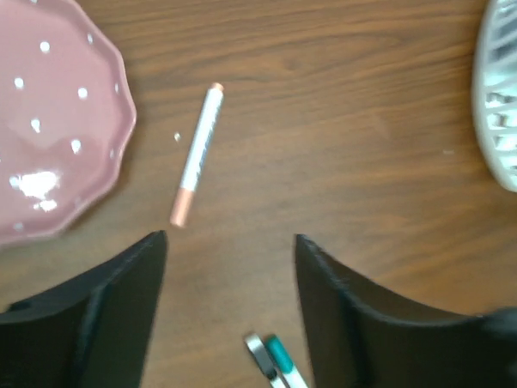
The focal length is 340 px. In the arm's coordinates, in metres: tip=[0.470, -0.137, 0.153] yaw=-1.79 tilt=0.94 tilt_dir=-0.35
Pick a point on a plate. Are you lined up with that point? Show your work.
Plate: at (27, 123)
Going straight down, the gripper lands at: (207, 227)
Offset right in the picture ≈ -0.136 m
Offset up in the picture ≈ 0.078 m
Picture right, in the arm's axes = (cos(yaw), sin(yaw)) = (cos(-1.79), sin(-1.79)) = (-0.217, -0.976)
Picture up, in the arm's axes = (-sin(yaw), cos(yaw)) = (0.976, -0.217)
Move = offset right × picture right + offset up × picture up = -0.136 × (-0.217, -0.976) + 0.078 × (0.976, -0.217) = (0.106, 0.116) m
New position = tip + move = (0.470, -0.137) + (0.106, 0.116) = (0.576, -0.021) m
Length of the move = √(0.106² + 0.116²) = 0.157 m
Lined up (within 0.02 m)? 0.157 ≥ 0.02, so no
